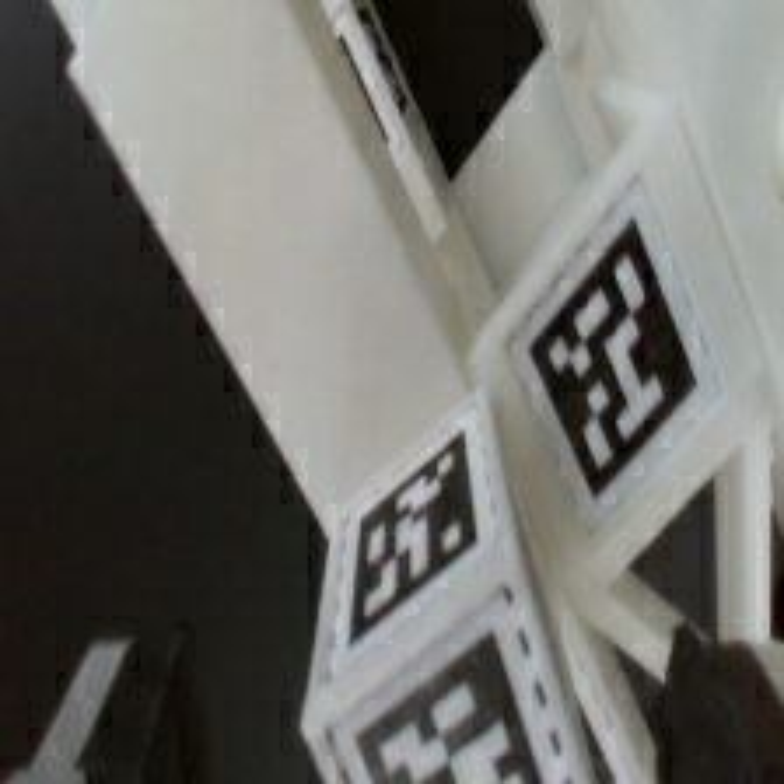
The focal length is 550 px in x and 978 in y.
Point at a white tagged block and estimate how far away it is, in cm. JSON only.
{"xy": [435, 659], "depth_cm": 6.9}
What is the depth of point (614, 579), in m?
0.102
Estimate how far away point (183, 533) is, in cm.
20.7
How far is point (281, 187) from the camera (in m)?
0.088
